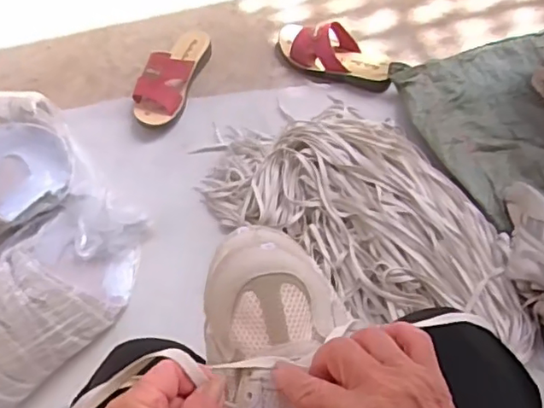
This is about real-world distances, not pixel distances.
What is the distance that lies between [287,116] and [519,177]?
404 mm

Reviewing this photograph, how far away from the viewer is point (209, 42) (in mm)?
1110

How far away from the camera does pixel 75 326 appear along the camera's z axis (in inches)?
31.41

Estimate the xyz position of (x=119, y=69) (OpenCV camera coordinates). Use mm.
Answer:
(-301, -267, 1158)

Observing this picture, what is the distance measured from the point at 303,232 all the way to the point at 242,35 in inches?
19.42

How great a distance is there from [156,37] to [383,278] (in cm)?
73.3

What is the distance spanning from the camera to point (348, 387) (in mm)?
334

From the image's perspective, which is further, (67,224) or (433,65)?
(433,65)

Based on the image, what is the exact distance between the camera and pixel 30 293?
75.1 centimetres

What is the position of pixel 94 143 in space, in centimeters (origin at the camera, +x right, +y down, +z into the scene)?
(-31.2, -10.6, 102.7)

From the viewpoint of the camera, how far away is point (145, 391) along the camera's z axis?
0.325m

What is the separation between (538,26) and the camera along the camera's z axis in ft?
3.813

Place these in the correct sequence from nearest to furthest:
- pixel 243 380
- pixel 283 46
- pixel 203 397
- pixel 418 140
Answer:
pixel 203 397, pixel 243 380, pixel 418 140, pixel 283 46

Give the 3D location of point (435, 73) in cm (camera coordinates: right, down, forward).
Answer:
(28.8, -22.9, 102.6)

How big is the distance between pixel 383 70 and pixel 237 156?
0.305 meters

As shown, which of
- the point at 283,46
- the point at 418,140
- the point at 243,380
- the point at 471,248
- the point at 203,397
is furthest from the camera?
the point at 283,46

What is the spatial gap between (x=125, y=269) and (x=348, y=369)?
24.50 inches

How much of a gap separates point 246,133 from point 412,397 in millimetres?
765

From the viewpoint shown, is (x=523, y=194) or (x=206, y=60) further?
(x=206, y=60)

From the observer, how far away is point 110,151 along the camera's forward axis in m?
1.026

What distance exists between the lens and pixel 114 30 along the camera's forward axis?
121.0 centimetres

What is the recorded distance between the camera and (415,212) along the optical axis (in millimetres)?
838

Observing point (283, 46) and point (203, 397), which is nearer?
point (203, 397)
